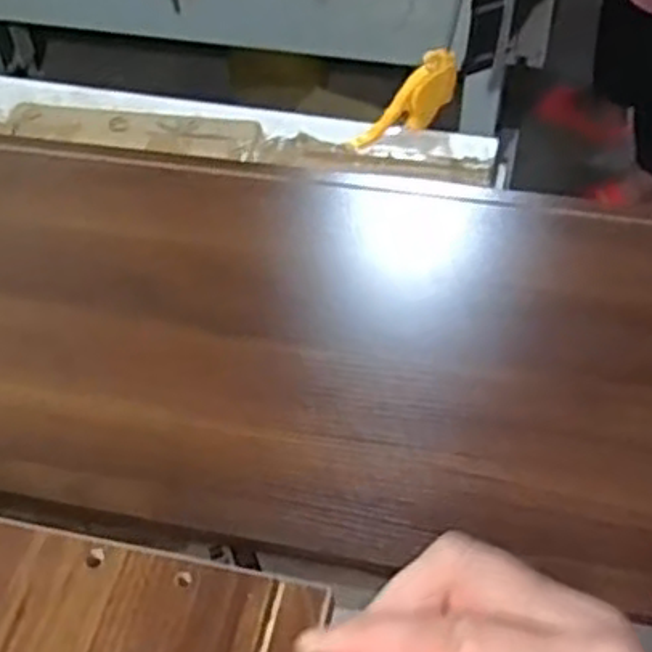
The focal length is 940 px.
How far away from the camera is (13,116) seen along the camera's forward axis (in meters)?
0.919

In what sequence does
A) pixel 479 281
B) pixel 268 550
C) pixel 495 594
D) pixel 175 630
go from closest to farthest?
pixel 495 594 < pixel 175 630 < pixel 268 550 < pixel 479 281

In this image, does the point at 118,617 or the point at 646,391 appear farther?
the point at 646,391

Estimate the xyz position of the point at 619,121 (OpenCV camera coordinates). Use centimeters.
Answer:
(60.5, -42.2, 198.1)

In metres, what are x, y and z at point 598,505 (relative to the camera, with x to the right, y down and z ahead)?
(0.176, 0.116, 0.608)

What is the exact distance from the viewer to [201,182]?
811 mm

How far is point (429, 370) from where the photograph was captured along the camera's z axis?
0.680 metres

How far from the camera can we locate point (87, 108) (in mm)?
921

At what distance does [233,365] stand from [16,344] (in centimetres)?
16.7

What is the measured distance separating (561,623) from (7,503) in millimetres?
472

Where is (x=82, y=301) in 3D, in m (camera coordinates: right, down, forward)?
(-0.197, -0.020, 0.756)

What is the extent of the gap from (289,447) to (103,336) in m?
0.174

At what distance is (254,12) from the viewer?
1.832 metres

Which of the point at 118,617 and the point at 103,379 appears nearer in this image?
the point at 118,617

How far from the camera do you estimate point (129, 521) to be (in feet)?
2.033

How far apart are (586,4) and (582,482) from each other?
179.6cm

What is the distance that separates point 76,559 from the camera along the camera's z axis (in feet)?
1.010

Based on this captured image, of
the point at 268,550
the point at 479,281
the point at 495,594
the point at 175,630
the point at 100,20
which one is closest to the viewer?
the point at 495,594

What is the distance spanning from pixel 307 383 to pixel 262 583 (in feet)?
1.255

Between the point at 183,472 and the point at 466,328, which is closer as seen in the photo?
the point at 183,472

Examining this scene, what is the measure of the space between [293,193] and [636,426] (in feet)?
1.142

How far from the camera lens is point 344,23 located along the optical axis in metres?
1.757

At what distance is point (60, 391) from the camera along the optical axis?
67.4 cm
